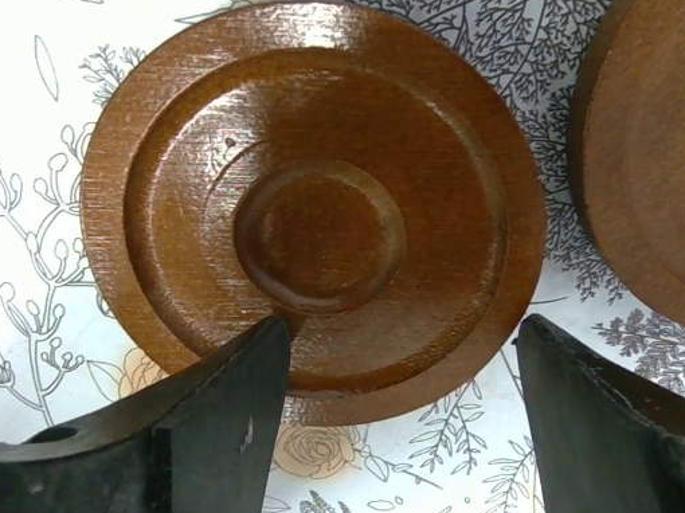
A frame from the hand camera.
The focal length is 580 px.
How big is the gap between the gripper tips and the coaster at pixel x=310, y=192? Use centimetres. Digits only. 4.1
